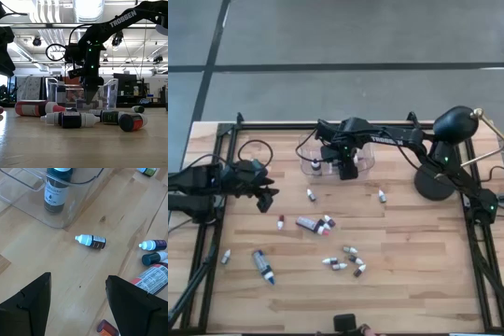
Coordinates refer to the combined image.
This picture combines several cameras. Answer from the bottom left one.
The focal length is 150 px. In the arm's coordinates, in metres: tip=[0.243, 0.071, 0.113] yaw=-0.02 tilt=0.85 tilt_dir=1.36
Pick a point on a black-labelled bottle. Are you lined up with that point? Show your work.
Black-labelled bottle: pixel (55, 193)
Going straight down, the gripper lands at: (57, 304)
Offset right in the image ≈ -0.017 m
Offset up in the image ≈ 0.132 m
Image right, in the arm's axes = (cos(yaw), sin(yaw)) = (cos(-0.02), sin(-0.02)) = (1.000, -0.020)
Image up, in the arm's axes = (-sin(yaw), cos(yaw)) = (0.020, 1.000)
Move = offset right × image right + offset up × image up = -0.017 × (1.000, -0.020) + 0.132 × (0.020, 1.000) = (-0.014, 0.132) m
New position = tip + move = (0.243, 0.071) + (-0.014, 0.132) = (0.229, 0.203) m
Distance to move = √((-0.014)² + 0.132²) = 0.133 m
Lined up (within 0.02 m)? 0.133 ≥ 0.02, so no
